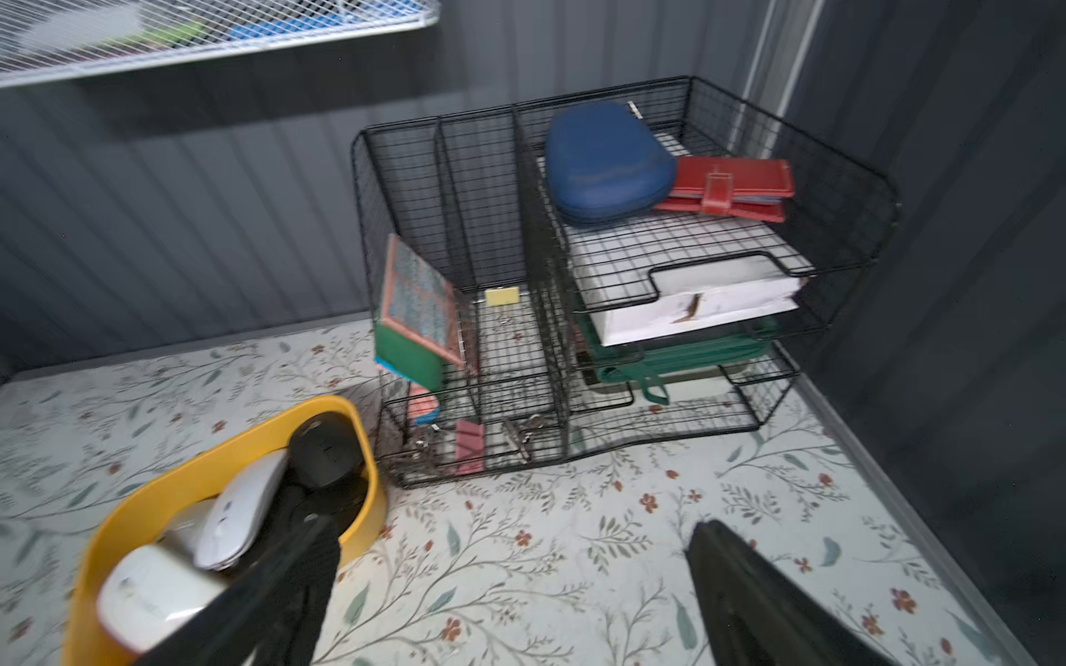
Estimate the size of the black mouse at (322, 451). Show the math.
Physical size: about 7.0 cm
Edge pixels: (310, 418), (334, 481)
Size in the image = sqrt((334 - 310)^2 + (481 - 418)^2) = 67 px
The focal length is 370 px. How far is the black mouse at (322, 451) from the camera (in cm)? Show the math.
Distance = focal length * physical size / size in the image = 370 * 7.0 / 67 = 38.7 cm
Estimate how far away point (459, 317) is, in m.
0.535
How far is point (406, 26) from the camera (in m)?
0.285
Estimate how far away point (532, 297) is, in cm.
59.1
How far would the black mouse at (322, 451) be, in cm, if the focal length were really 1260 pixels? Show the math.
Distance = focal length * physical size / size in the image = 1260 * 7.0 / 67 = 131.6 cm
